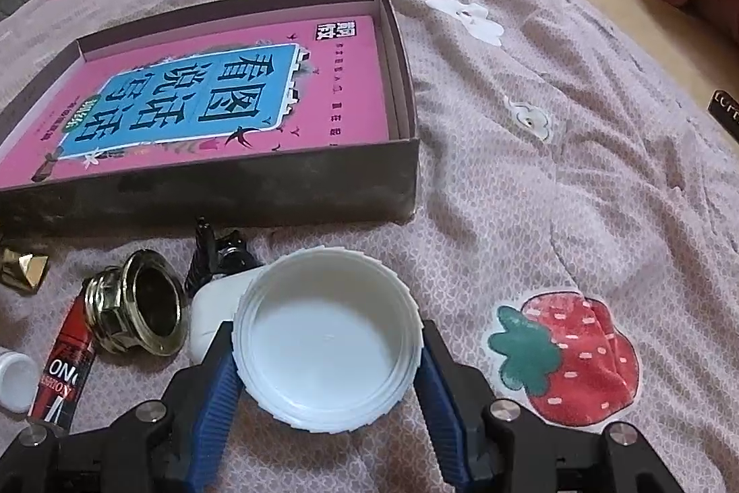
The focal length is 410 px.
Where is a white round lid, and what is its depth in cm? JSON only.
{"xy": [328, 346], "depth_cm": 10.5}
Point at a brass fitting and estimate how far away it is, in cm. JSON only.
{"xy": [139, 313], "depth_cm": 14.3}
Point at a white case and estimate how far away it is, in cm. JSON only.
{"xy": [220, 299], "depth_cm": 15.6}
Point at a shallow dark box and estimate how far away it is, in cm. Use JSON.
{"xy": [213, 191], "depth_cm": 17.2}
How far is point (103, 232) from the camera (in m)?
0.19
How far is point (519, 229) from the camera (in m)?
0.16
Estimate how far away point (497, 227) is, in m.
0.16
